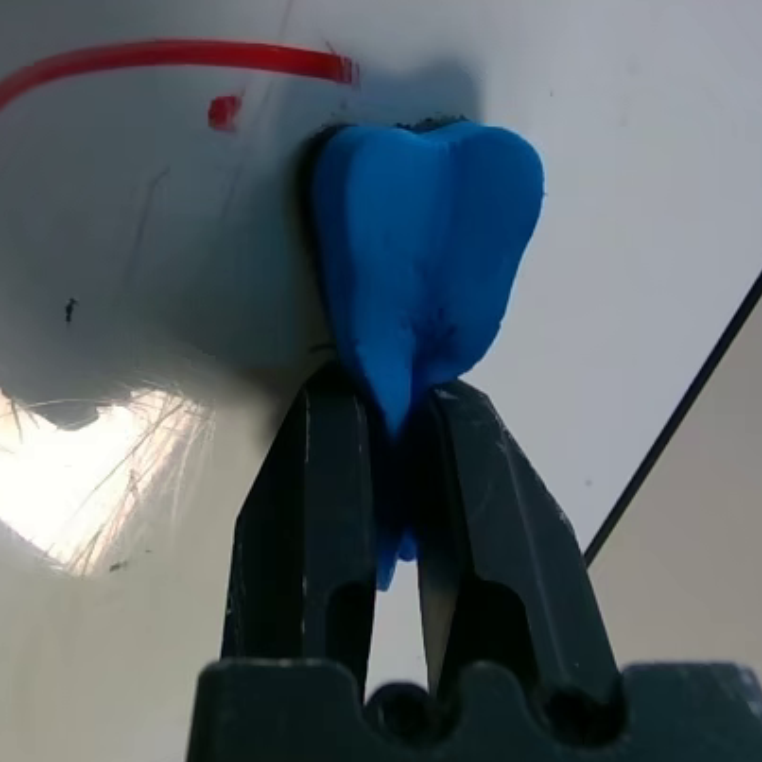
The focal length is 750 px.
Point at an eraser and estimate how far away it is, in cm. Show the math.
Location: (426, 254)
Endpoints: (320, 285), (514, 275)
Size in pixels = sqrt((514 - 320)^2 + (285 - 275)^2) = 194 px
Real size: about 3.0 cm
Distance = focal length * real size / size in pixels = 750 * 3.0 / 194 = 11.6 cm
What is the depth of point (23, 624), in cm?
13.3
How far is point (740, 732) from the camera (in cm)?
6.1
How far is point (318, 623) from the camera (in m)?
0.08
